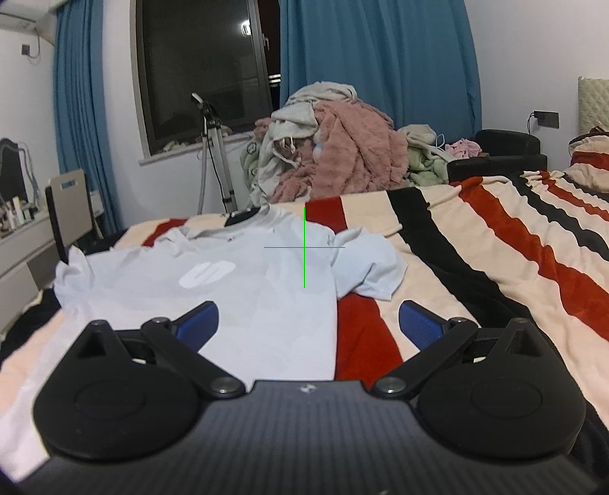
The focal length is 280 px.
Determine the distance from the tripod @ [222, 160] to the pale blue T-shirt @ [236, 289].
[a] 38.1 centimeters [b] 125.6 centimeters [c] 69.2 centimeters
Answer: [b]
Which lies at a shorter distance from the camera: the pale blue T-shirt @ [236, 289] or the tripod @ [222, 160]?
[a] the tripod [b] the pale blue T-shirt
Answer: [b]
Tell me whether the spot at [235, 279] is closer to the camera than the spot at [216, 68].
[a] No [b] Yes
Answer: [b]
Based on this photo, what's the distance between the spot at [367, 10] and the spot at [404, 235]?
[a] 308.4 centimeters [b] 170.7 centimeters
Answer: [b]
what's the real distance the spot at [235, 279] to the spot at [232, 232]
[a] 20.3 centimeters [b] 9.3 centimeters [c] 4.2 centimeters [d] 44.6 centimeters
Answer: [a]
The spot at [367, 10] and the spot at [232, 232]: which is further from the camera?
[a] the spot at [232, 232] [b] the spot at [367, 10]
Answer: [b]
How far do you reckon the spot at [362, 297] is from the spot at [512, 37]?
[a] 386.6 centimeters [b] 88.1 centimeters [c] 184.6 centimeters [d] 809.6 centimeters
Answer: [c]
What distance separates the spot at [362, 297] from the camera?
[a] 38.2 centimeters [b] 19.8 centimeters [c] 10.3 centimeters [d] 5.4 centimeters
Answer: [a]
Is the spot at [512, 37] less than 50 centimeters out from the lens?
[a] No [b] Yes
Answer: [a]
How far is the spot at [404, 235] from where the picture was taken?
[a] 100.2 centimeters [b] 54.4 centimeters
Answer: [b]
